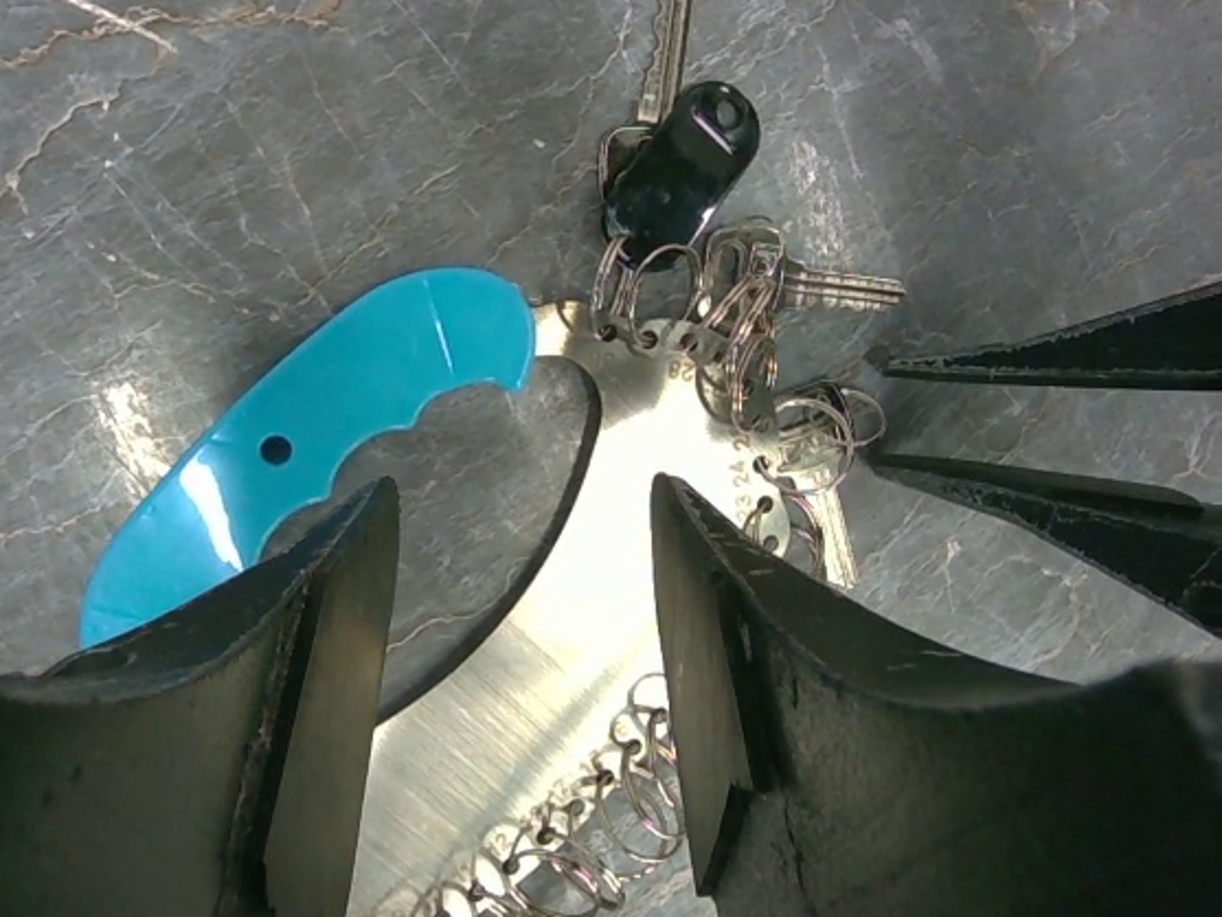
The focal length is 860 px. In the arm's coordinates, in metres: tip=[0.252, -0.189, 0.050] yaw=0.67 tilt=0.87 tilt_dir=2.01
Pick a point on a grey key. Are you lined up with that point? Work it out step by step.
Grey key: at (663, 77)
Spot straight below the gripper: (478, 472)
Error right in the picture ≈ 0.041 m
Error up in the picture ≈ 0.087 m
Picture right, in the arm's axes = (cos(yaw), sin(yaw)) = (cos(0.67), sin(0.67)) = (0.784, 0.621)
Picture up, in the arm's axes = (-sin(yaw), cos(yaw)) = (-0.621, 0.784)
Move = error right × picture right + error up × picture up = 0.041 × (0.784, 0.621) + 0.087 × (-0.621, 0.784) = (-0.022, 0.094) m
New position = tip + move = (0.252, -0.189) + (-0.022, 0.094) = (0.230, -0.095) m
Length of the move = √((-0.022)² + 0.094²) = 0.097 m
Lined up (within 0.02 m)? 0.097 ≥ 0.02, so no
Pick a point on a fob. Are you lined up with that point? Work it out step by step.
Fob: at (668, 194)
Spot straight below the gripper: (478, 472)
Error right in the picture ≈ 0.041 m
Error up in the picture ≈ 0.061 m
Picture right, in the arm's axes = (cos(yaw), sin(yaw)) = (cos(0.67), sin(0.67)) = (0.784, 0.621)
Picture up, in the arm's axes = (-sin(yaw), cos(yaw)) = (-0.621, 0.784)
Move = error right × picture right + error up × picture up = 0.041 × (0.784, 0.621) + 0.061 × (-0.621, 0.784) = (-0.006, 0.073) m
New position = tip + move = (0.252, -0.189) + (-0.006, 0.073) = (0.246, -0.116) m
Length of the move = √((-0.006)² + 0.073²) = 0.073 m
Lined up (within 0.02 m)? 0.073 ≥ 0.02, so no
